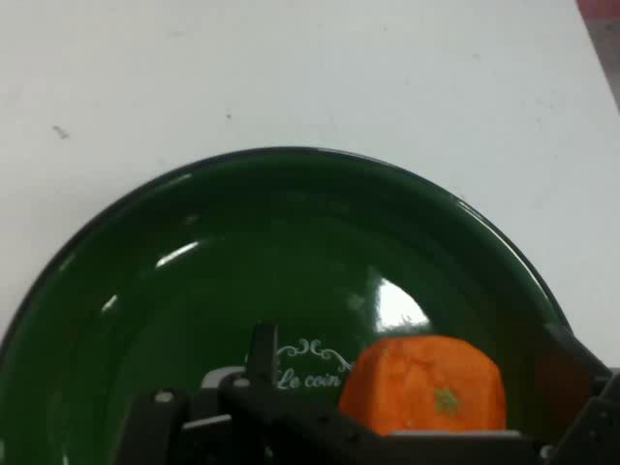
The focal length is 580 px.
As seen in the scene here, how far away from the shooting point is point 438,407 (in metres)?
0.197

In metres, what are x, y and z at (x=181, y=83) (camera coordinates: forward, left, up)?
(0.312, 0.068, 0.079)

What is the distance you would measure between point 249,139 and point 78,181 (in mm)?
85

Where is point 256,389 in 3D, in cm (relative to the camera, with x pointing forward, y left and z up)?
(12.4, 1.2, -3.4)

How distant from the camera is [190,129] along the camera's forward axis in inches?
11.84

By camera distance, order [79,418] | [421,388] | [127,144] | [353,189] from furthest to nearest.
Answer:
[127,144] > [353,189] > [79,418] > [421,388]

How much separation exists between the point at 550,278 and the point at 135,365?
0.189 meters

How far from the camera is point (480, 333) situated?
0.838 ft

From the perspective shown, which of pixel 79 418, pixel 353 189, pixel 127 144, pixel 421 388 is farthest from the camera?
pixel 127 144

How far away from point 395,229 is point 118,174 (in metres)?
0.137

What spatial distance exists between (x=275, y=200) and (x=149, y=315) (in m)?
0.075

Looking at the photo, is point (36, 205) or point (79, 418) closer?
point (79, 418)

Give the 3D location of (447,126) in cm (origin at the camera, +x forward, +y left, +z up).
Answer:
(30.6, -7.1, 5.5)

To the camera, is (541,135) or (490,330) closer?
(490,330)

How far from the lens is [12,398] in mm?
216

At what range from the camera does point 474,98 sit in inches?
12.37

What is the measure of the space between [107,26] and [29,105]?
62 millimetres

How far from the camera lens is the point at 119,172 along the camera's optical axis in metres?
0.289

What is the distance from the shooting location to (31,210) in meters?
0.279

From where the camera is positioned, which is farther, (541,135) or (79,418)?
(541,135)

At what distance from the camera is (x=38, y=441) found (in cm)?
21.8

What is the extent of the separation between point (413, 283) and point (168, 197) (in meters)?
0.115

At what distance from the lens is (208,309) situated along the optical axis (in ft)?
0.845
